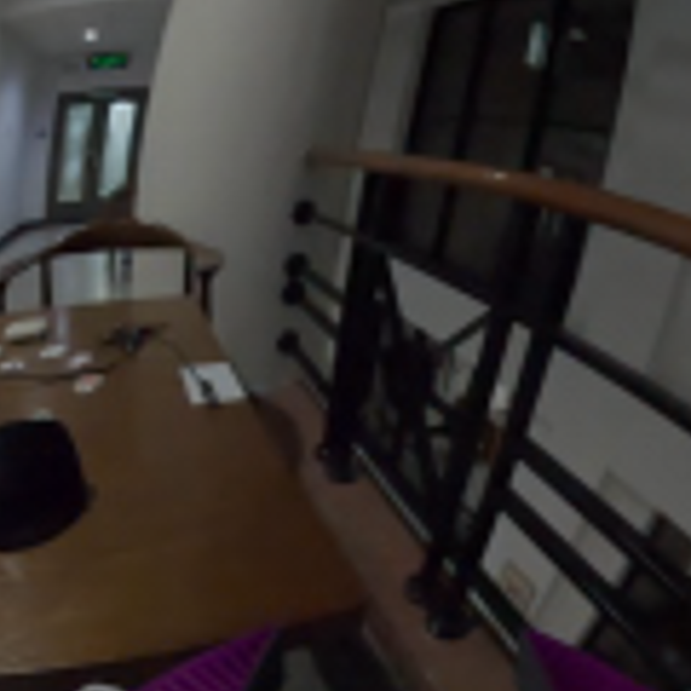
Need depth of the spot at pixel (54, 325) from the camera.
27.4 inches

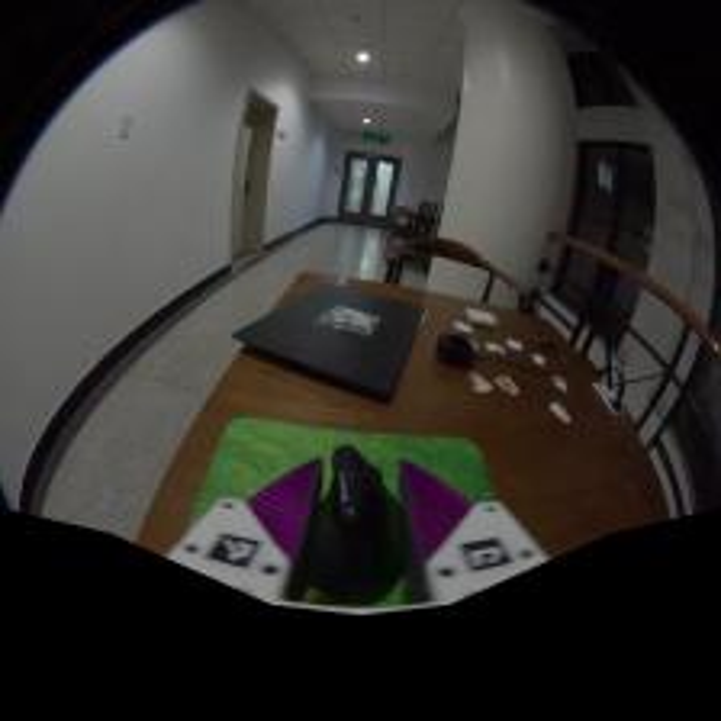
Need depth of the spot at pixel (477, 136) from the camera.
44.1 inches

